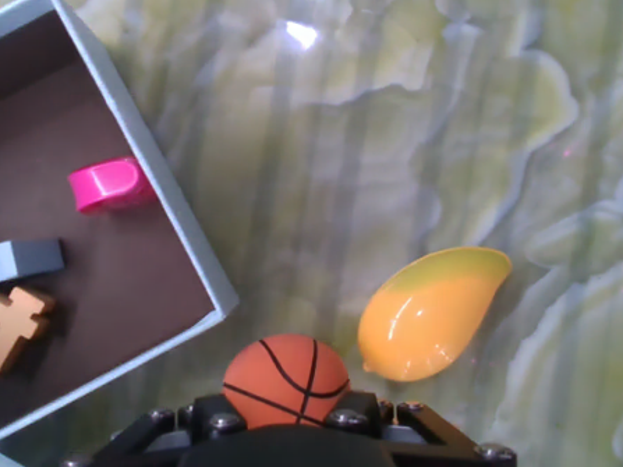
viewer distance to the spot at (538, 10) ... 32 centimetres
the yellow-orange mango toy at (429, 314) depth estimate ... 28 centimetres
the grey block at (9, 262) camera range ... 28 centimetres
